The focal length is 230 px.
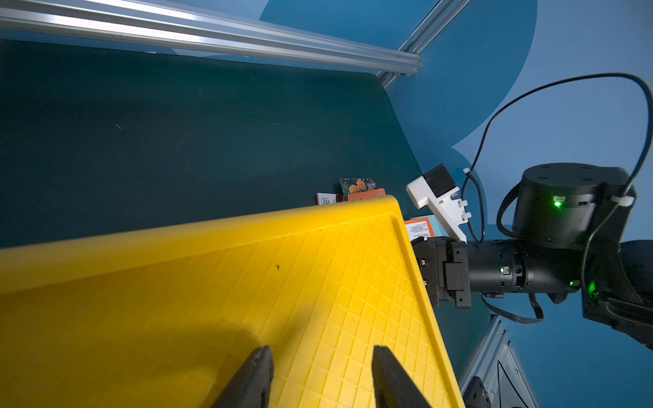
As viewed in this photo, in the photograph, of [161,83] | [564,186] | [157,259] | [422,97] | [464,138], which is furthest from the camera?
[422,97]

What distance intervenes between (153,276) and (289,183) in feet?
0.965

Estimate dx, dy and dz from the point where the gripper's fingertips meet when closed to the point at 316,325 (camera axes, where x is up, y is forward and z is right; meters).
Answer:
(-0.001, 0.019, -0.002)

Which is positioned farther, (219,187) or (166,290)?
(219,187)

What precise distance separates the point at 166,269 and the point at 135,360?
2.9 centimetres

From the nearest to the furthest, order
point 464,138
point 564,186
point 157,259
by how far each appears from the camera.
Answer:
point 157,259, point 564,186, point 464,138

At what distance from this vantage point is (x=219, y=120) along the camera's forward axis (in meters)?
0.333

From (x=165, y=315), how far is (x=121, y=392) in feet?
0.076

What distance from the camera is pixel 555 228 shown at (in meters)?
0.202

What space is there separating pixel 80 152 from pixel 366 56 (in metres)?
0.474

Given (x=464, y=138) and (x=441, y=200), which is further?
(x=464, y=138)

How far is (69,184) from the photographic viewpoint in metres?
0.233

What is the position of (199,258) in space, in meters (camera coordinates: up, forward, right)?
(-0.017, 0.095, -0.050)

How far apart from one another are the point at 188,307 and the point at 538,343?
810 millimetres

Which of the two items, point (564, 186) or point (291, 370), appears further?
point (564, 186)

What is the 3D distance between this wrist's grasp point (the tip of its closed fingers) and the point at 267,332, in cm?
2.5

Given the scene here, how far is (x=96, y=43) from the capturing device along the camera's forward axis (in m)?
0.271

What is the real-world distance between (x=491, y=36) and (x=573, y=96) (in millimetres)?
190

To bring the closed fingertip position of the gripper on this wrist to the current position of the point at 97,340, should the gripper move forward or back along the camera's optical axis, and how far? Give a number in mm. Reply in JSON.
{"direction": "back", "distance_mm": 21}

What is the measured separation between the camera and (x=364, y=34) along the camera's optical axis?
1.567ft

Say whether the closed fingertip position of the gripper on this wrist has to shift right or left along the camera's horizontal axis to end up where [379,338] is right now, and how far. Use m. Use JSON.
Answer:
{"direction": "right", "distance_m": 0.033}

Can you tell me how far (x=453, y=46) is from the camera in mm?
527

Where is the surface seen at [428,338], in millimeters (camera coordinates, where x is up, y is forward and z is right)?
(-76, 151, 71)

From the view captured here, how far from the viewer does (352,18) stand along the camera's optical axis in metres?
0.428

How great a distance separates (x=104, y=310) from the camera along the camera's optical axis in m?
0.077

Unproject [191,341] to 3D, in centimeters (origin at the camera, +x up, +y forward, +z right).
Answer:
(-4.4, 8.7, -4.9)

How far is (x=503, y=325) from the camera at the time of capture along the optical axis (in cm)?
61.2
